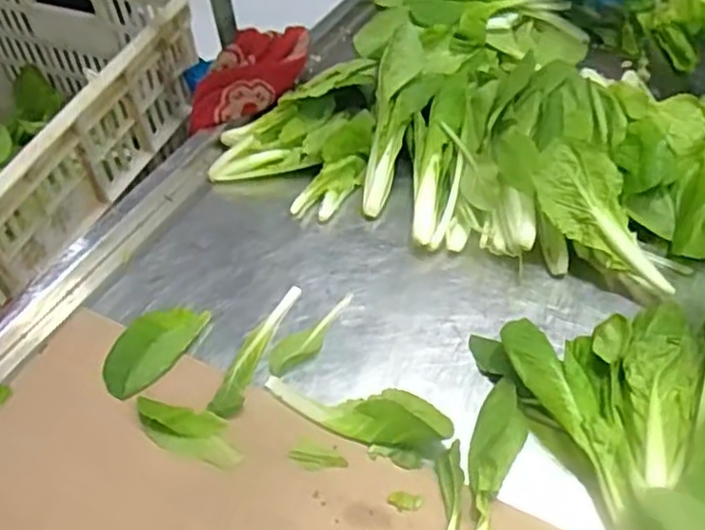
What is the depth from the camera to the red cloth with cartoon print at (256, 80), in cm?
71.4
